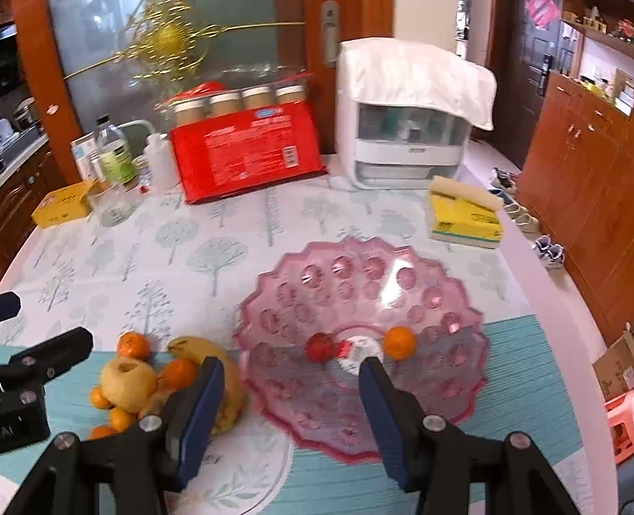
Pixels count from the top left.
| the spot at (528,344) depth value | 36.3 cm |
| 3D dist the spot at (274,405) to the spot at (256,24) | 71.9 cm |
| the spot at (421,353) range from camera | 34.4 cm |
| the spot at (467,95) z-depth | 45.7 cm |
